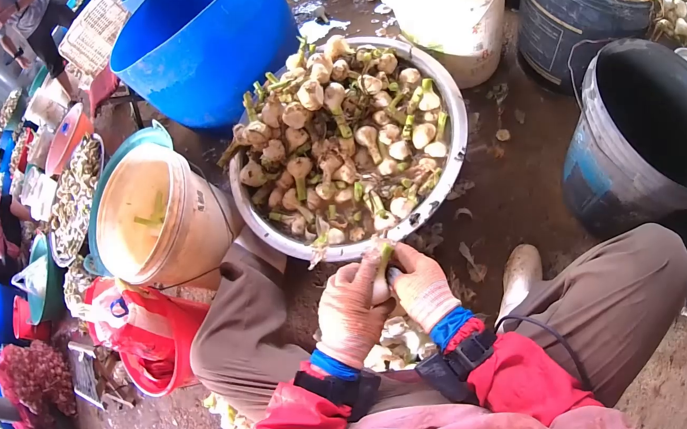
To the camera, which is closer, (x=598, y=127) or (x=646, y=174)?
(x=646, y=174)

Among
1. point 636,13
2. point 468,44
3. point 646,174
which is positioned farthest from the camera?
point 468,44

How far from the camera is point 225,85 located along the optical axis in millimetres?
778

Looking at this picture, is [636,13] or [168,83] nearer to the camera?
[636,13]

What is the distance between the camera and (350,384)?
363 mm

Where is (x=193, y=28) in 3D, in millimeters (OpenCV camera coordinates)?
(-370, -419, 614)

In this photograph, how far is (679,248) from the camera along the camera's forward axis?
0.633 feet

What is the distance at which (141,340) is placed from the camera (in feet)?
1.773

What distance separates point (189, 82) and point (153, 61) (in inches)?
4.89

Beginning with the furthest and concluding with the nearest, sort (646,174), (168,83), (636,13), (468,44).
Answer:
(168,83), (468,44), (636,13), (646,174)

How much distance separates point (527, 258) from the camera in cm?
60.1

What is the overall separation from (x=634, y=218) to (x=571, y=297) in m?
0.316

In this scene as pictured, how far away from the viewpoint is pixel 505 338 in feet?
1.097

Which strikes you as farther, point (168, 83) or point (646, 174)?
point (168, 83)

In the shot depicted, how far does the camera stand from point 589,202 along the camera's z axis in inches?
20.15

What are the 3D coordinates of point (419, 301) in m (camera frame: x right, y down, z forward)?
(0.086, 0.104, 0.364)

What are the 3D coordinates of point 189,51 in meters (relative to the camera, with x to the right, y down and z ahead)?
(-0.387, -0.376, 0.653)

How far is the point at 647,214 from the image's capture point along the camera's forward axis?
366 mm

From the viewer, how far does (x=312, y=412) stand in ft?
1.071

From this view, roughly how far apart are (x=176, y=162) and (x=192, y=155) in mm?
648

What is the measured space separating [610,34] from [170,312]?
107.3cm

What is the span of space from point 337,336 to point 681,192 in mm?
531

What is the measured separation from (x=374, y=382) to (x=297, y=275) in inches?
16.06
